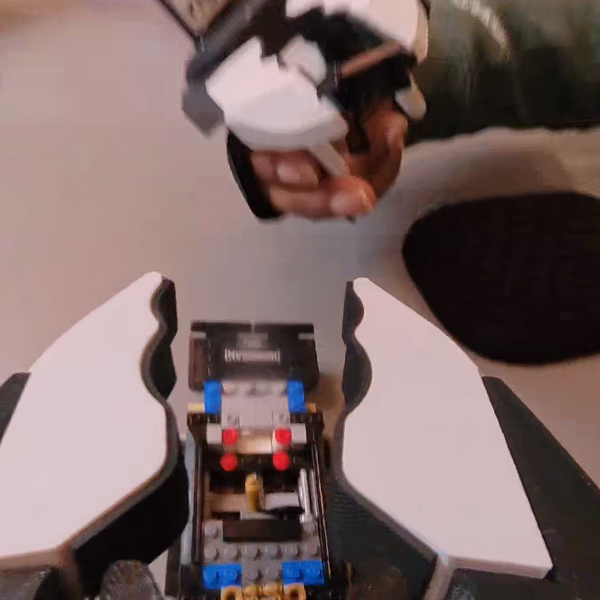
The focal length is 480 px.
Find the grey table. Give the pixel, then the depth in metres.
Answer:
(36,215), 0.313 metres

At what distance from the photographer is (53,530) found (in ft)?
0.197

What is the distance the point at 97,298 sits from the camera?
27.9cm

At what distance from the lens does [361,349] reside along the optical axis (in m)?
0.100

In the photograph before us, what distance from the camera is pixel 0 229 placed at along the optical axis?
0.986 feet

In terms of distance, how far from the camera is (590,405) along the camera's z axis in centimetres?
28.8

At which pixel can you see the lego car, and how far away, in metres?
(256, 458), 0.219 metres

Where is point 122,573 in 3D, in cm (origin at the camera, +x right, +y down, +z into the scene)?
(-2.2, 3.3, 5.5)

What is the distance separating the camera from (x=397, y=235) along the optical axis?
356 mm

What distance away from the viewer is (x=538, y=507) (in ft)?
0.229

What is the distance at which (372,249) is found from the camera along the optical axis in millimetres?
342
